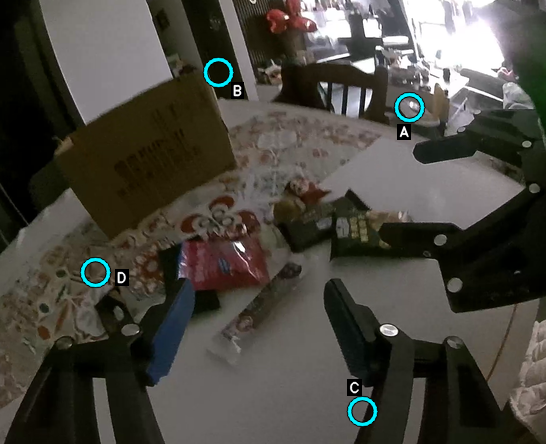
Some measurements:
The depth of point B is 278.5 centimetres.
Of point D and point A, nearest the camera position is point D.
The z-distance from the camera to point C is 11.7 centimetres.
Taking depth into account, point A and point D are 185.8 centimetres apart.
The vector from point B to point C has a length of 348.7 centimetres.
